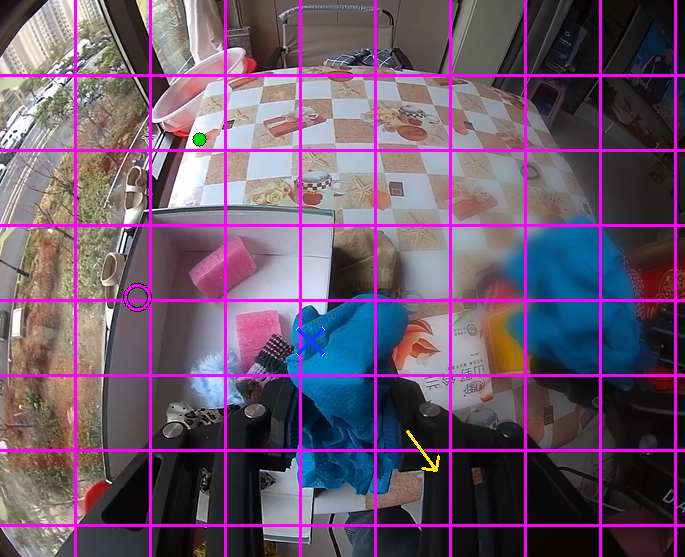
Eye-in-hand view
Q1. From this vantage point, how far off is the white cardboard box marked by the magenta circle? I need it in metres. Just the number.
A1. 0.225

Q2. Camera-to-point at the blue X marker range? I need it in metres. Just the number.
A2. 0.086

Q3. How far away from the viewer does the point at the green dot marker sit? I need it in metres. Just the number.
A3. 0.384

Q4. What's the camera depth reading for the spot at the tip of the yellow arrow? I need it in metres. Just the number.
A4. 0.052

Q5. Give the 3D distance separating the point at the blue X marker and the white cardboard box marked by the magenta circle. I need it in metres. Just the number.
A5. 0.244

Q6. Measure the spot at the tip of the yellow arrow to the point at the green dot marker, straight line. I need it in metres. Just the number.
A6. 0.513

